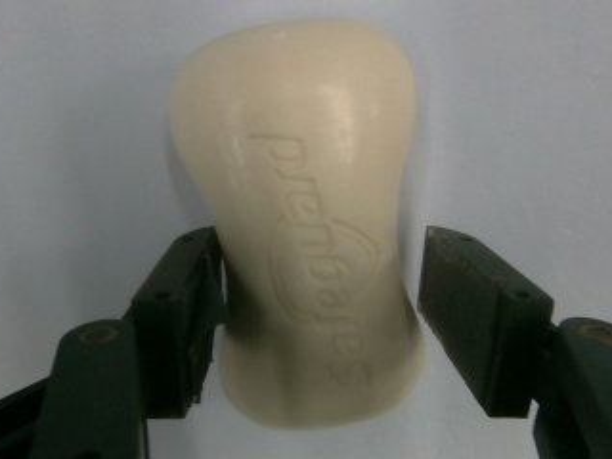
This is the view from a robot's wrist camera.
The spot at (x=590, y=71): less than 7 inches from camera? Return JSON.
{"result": true}
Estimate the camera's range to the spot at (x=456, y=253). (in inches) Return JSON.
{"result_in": 3}
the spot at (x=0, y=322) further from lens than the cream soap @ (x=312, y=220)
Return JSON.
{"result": true}
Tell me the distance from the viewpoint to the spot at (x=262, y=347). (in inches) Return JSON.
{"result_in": 4}
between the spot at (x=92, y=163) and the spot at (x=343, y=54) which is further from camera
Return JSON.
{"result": "spot at (x=92, y=163)"}
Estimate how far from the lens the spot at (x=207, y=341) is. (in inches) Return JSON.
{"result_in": 3}
